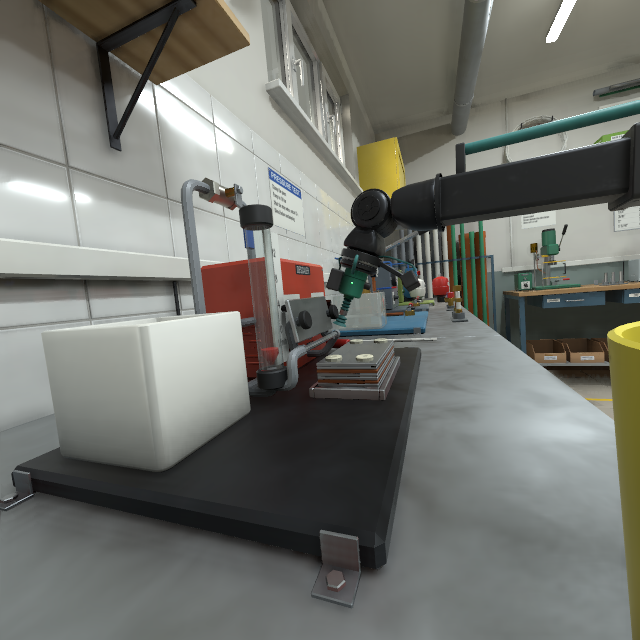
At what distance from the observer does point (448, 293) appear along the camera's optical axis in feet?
5.196

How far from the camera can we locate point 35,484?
0.244 metres

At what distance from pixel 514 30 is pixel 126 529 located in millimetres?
3484

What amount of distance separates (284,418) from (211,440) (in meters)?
0.070

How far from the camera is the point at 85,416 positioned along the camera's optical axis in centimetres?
24.5

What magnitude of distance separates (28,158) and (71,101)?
0.141m

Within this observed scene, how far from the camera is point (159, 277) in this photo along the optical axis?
62.6cm

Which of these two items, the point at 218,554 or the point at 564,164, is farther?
the point at 564,164

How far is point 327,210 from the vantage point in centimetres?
178.5

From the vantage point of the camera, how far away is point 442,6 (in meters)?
2.043

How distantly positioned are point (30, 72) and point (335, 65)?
2263 millimetres

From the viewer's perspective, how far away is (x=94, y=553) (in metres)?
0.181

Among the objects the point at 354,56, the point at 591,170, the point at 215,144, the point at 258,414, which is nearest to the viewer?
the point at 258,414

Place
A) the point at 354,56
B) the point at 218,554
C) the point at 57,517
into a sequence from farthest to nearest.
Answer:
the point at 354,56 → the point at 57,517 → the point at 218,554

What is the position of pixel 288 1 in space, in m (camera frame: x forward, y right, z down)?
(1.576, -0.161, -1.630)

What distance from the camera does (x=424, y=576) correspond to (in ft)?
0.487

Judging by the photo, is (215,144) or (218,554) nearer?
(218,554)

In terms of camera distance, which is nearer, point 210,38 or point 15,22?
point 15,22

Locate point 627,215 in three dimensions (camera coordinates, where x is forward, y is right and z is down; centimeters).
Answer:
(293.2, 292.8, -99.5)

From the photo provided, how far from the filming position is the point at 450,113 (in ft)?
10.964

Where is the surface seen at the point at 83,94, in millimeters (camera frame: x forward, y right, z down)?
(535, -411, -391)

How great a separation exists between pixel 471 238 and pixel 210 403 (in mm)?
3503

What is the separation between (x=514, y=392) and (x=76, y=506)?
0.445 m
